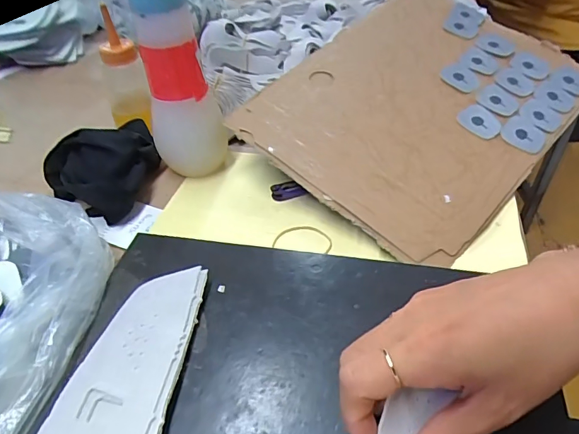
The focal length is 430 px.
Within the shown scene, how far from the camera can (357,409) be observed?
0.204m

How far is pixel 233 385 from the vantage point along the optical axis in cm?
25.9

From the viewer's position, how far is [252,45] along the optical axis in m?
0.571

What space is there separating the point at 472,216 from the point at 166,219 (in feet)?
0.882

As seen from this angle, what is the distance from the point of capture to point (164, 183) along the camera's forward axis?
0.442 metres

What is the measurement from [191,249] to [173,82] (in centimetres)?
14.8

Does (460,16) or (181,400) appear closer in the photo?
(181,400)

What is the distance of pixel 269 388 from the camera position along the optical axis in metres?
0.257

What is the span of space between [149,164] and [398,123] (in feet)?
0.802

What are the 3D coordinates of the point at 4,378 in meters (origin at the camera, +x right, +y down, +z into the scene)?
(-0.163, 0.092, 0.247)

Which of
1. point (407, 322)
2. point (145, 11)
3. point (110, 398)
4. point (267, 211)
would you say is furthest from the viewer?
point (267, 211)

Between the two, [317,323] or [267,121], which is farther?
[267,121]

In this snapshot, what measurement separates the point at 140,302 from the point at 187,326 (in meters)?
0.040

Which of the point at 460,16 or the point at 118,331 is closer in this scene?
the point at 118,331

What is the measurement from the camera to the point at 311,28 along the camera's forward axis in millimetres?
577

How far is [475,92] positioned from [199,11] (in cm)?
42.9

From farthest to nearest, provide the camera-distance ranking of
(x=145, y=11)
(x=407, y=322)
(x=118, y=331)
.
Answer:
(x=145, y=11) > (x=118, y=331) > (x=407, y=322)

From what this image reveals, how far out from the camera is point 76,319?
285 mm

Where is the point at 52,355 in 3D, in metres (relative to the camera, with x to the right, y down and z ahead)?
(-0.144, 0.084, 0.263)

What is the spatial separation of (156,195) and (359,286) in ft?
0.779

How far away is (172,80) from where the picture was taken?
1.230 ft

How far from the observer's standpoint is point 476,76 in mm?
450

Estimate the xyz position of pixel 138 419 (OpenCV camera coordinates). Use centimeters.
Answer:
(-8.3, 11.1, 23.7)
